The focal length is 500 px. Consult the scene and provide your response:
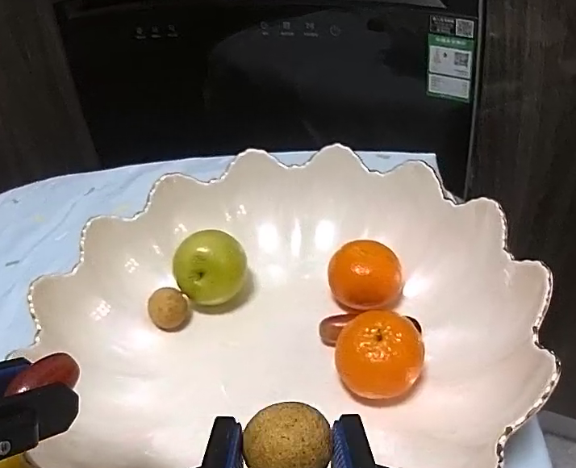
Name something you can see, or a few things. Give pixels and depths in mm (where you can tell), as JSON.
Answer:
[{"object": "small red fruit", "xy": [343, 326]}, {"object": "black built-in appliance", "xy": [269, 66], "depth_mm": 549}]

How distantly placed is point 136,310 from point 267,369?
3.88 inches

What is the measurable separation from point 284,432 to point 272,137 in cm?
53.4

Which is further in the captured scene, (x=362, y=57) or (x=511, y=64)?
(x=362, y=57)

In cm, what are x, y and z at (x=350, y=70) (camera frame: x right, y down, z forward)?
(6.5, -17.4, 50.5)

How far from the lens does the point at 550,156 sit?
0.446m

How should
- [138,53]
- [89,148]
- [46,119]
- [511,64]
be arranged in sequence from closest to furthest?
1. [511,64]
2. [138,53]
3. [46,119]
4. [89,148]

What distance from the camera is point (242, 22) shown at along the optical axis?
527 millimetres

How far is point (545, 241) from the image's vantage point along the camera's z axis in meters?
0.502

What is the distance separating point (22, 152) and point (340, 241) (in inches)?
23.61

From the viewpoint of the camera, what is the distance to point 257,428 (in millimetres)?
109

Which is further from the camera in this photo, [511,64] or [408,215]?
[511,64]

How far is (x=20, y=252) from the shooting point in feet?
1.350

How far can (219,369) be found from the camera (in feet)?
0.927

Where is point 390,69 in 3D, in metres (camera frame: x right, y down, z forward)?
(0.104, -0.169, 0.481)

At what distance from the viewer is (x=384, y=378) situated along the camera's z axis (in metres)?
0.235

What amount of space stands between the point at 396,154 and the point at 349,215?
0.459ft

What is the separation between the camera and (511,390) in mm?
201
